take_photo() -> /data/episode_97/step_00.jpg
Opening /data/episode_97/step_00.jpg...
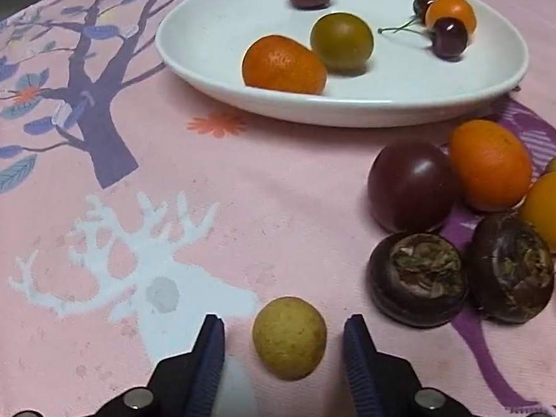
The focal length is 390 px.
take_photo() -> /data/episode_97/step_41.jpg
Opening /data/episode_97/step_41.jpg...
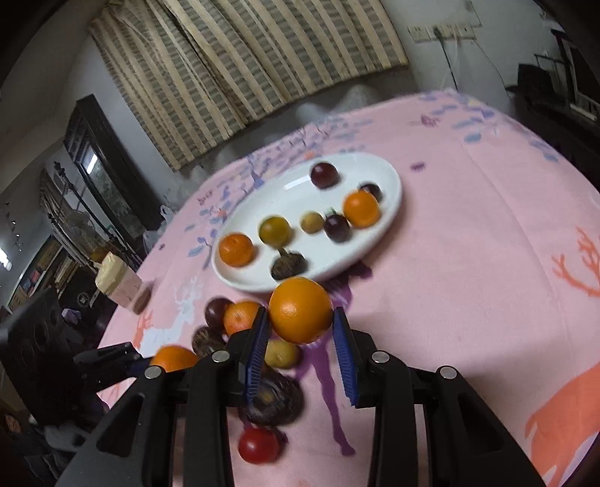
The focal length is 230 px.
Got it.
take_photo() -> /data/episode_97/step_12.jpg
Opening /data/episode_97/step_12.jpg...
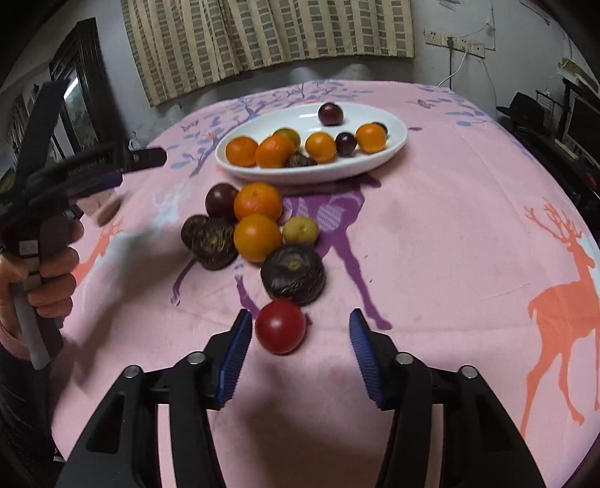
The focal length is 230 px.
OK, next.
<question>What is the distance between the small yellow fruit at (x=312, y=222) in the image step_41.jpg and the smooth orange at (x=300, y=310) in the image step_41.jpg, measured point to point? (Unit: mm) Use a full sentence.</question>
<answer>In the real scene, the small yellow fruit at (x=312, y=222) in the image step_41.jpg and the smooth orange at (x=300, y=310) in the image step_41.jpg are separated by 163 millimetres, point to point.</answer>
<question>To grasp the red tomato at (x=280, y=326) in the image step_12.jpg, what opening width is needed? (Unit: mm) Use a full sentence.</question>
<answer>In reality, the red tomato at (x=280, y=326) in the image step_12.jpg is 30 millimetres wide.</answer>
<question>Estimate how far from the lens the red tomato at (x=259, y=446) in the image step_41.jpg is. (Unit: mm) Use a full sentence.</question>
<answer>From where the picture was taken, the red tomato at (x=259, y=446) in the image step_41.jpg is about 112 millimetres away.</answer>
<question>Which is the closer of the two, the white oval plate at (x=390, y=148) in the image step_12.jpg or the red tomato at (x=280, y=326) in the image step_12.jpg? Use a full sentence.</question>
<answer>Weighing the white oval plate at (x=390, y=148) in the image step_12.jpg against the red tomato at (x=280, y=326) in the image step_12.jpg for camera distance, the nearer is the red tomato.</answer>
